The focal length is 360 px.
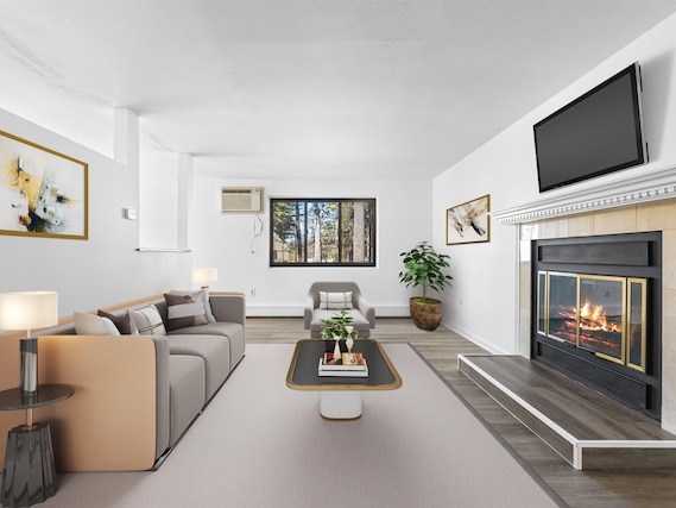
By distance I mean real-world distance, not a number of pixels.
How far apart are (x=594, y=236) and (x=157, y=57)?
11.9 ft

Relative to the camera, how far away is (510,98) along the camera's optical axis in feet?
11.0

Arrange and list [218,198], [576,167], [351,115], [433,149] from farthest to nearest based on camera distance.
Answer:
1. [218,198]
2. [433,149]
3. [351,115]
4. [576,167]

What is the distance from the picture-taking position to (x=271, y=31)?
229cm

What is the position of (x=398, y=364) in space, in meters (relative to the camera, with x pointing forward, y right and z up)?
(4.03, 0.66, -1.22)

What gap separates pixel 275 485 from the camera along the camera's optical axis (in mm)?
1892

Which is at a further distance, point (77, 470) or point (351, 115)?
point (351, 115)

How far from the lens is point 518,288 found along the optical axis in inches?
157

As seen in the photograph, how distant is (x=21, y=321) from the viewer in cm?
179

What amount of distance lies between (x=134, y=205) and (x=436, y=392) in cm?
349

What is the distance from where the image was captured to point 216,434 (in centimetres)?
241

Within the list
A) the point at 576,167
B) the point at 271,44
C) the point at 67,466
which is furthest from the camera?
the point at 576,167

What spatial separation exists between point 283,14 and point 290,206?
4.77 meters

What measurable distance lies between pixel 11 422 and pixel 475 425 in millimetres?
2912

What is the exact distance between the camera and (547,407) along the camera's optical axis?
2.59 m

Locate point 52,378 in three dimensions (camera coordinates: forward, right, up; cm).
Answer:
(199, -163, -71)

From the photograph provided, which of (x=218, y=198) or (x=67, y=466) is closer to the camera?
(x=67, y=466)

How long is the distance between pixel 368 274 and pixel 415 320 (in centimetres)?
131

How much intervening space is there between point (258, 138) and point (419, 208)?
3640mm

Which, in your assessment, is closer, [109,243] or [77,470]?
[77,470]

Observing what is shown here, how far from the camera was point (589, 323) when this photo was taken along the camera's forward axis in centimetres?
306

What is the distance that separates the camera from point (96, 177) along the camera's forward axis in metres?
3.08

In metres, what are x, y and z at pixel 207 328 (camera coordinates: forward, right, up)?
(3.55, -1.31, -0.75)
